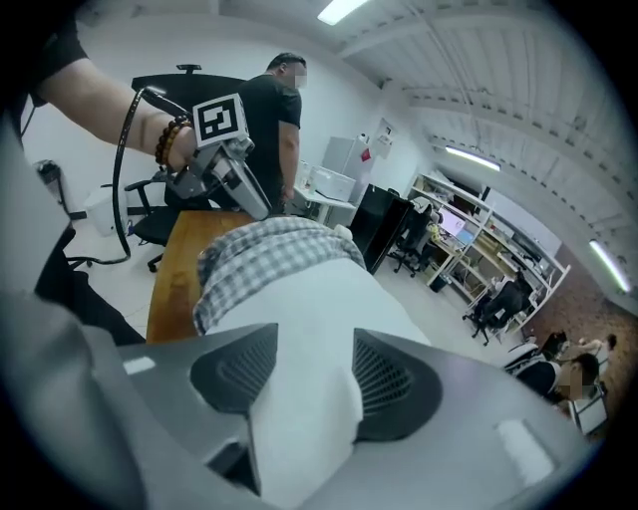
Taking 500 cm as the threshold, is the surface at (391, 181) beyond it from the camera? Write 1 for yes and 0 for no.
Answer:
0
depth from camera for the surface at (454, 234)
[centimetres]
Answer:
The surface at (454, 234) is at a depth of 223.3 cm.
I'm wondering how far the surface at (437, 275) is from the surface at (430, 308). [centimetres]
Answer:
From the surface at (430, 308) to the surface at (437, 275) it is 64.2 cm.
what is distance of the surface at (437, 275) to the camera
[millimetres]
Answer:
From the viewpoint of this photo, the surface at (437, 275) is 2090 mm away.
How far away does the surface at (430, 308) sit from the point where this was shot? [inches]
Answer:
Measured from the camera, the surface at (430, 308) is 68.9 in away.
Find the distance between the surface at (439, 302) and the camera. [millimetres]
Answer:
The surface at (439, 302) is at a depth of 1937 mm.
